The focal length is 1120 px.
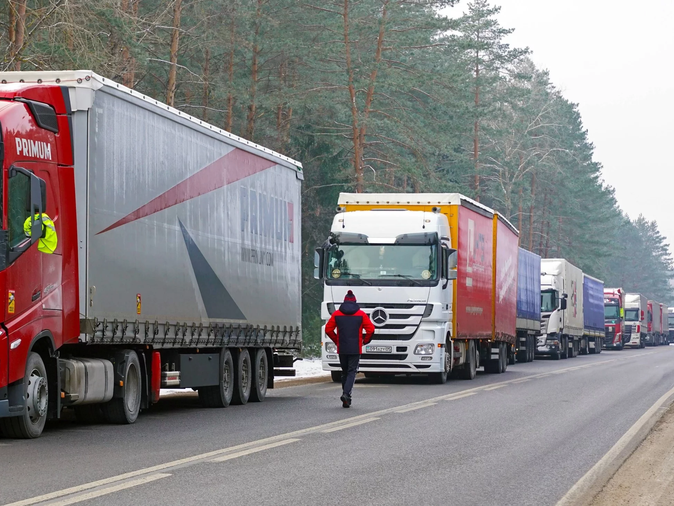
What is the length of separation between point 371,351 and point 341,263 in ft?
6.20

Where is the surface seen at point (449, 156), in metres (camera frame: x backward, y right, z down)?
(-60.95, 6.14, -5.27)

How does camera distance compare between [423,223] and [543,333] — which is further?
[543,333]

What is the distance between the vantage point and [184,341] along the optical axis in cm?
1480

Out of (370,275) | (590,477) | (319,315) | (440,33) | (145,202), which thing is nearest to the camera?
(590,477)

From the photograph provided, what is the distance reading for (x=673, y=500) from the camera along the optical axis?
8.89 m

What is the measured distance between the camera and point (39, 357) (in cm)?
1162

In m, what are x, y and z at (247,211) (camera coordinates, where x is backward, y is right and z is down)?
(-17.32, -1.39, -0.64)

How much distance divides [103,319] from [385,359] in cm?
1103

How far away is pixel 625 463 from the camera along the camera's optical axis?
11.1 metres

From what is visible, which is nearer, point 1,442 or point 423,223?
point 1,442

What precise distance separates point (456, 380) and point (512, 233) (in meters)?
7.44

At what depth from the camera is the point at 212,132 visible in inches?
627

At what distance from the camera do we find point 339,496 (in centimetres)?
835

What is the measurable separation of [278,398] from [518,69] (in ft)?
201

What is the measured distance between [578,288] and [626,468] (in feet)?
132

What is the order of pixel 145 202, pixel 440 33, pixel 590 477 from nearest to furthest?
pixel 590 477 → pixel 145 202 → pixel 440 33

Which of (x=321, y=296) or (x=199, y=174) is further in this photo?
(x=321, y=296)

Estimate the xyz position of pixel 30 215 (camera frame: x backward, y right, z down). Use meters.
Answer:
(-11.06, -3.04, -0.37)

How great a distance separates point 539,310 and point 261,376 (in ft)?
74.6

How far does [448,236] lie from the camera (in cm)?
2345

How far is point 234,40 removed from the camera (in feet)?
138

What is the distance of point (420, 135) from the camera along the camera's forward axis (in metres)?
43.3
